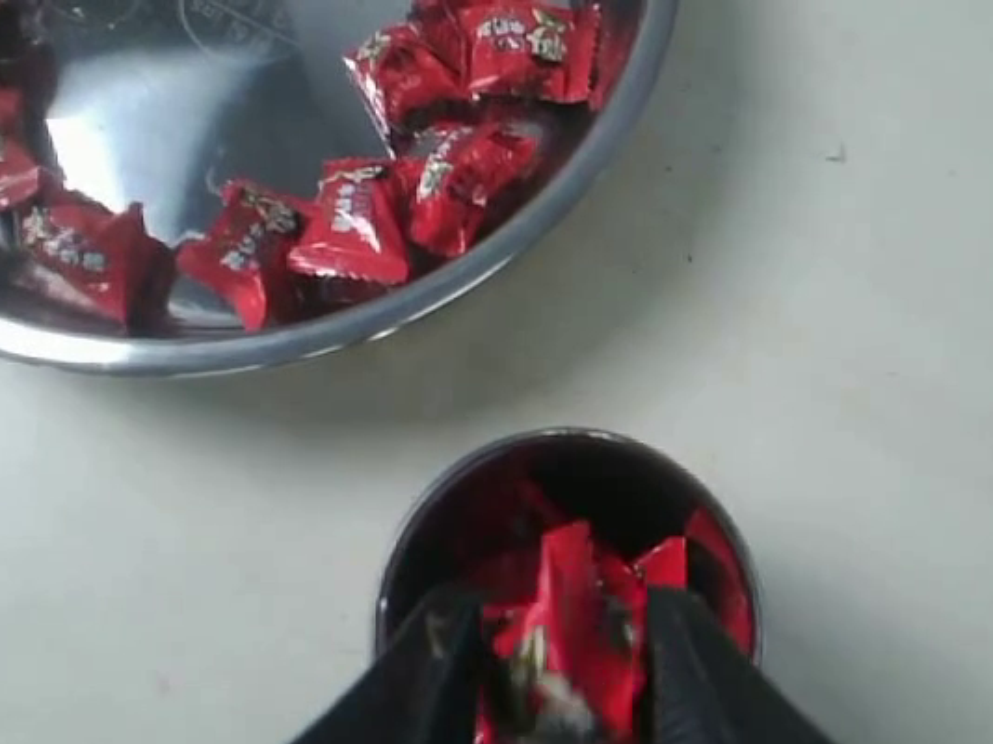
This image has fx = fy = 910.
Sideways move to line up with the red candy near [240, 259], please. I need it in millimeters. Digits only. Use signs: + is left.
+73
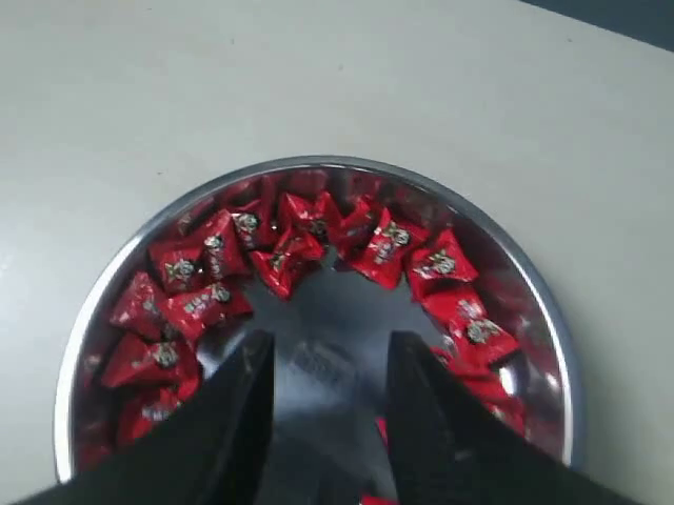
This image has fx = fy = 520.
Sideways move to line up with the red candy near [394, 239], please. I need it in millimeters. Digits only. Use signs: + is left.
-35
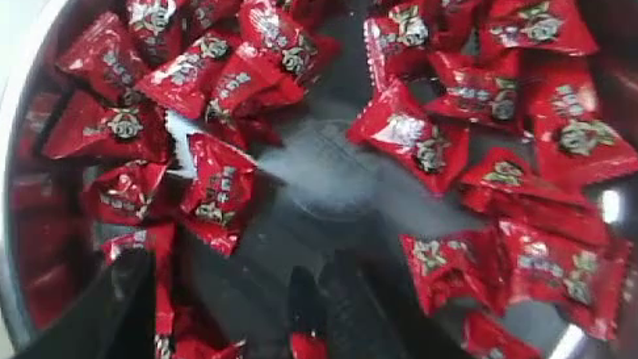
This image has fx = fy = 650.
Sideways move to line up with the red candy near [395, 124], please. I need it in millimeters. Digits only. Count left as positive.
-52
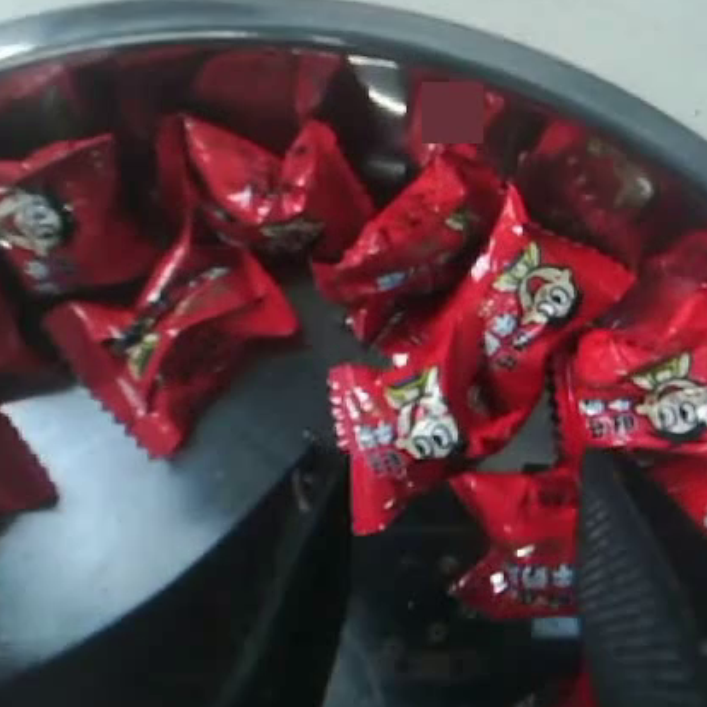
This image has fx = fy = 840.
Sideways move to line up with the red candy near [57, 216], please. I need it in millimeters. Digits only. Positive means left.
+66
